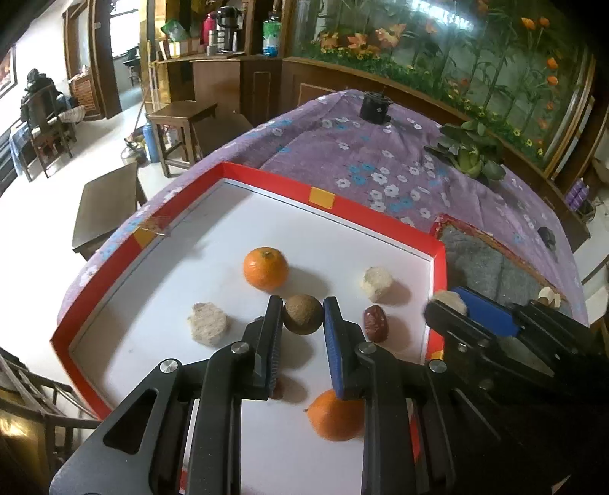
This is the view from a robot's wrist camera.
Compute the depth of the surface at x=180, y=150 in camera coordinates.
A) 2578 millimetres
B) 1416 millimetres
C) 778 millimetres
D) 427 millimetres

B)

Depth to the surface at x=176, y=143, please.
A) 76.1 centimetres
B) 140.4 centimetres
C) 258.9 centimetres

B)

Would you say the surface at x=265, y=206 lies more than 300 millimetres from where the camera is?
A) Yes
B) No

B)

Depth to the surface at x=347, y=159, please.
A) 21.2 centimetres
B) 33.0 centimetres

B)

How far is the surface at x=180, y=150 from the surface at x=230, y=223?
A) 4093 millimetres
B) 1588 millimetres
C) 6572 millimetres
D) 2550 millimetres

B)

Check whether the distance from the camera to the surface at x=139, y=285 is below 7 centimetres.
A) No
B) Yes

A)

